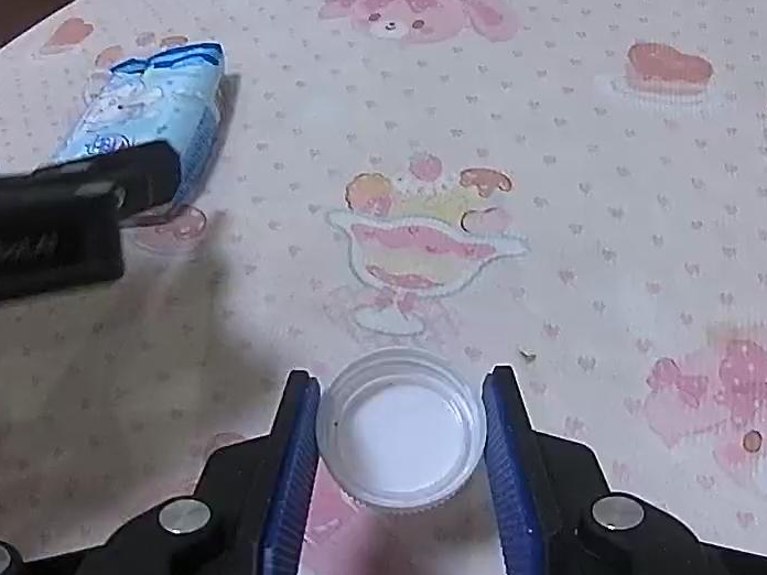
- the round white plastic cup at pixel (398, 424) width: 3.2 cm.
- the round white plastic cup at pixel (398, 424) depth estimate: 12.6 cm.
